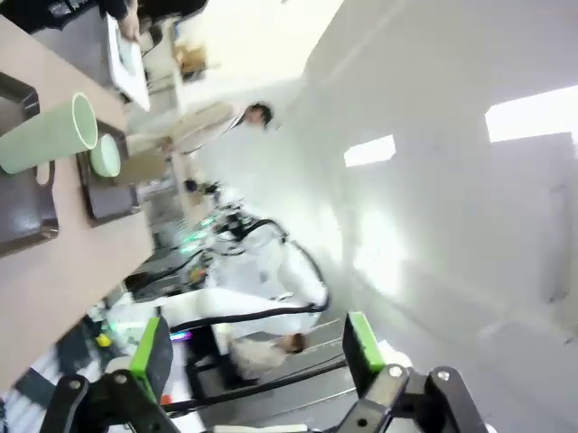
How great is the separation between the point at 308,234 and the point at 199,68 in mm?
3266

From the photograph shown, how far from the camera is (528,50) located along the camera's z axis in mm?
1123

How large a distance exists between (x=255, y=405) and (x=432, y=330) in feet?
7.128

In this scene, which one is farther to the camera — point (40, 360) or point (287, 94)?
point (287, 94)

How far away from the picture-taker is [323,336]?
15.050 ft

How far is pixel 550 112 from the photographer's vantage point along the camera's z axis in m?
1.117

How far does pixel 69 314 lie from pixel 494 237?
210.4 centimetres

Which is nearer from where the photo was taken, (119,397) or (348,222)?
(119,397)

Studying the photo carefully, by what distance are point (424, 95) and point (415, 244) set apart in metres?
1.283

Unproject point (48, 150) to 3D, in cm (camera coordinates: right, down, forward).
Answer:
(-32.8, -10.3, 37.1)

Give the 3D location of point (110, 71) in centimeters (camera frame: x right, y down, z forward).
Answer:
(-67.0, -59.2, 106.7)

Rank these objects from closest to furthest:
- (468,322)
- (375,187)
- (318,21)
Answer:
(468,322), (375,187), (318,21)

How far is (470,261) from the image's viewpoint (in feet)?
6.546

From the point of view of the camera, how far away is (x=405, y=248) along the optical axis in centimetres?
291.7

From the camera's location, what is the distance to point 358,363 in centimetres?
11.4

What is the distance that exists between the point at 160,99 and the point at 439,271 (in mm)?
3761

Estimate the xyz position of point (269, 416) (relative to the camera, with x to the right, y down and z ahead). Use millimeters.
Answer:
(-141, 2181, 3265)

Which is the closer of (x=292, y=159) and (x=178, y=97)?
(x=178, y=97)

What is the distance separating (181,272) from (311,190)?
3.502m

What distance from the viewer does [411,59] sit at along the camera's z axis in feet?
6.933

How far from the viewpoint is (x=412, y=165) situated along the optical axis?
2.515 metres

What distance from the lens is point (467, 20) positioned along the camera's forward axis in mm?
1440

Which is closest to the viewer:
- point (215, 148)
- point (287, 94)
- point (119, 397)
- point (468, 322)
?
point (119, 397)
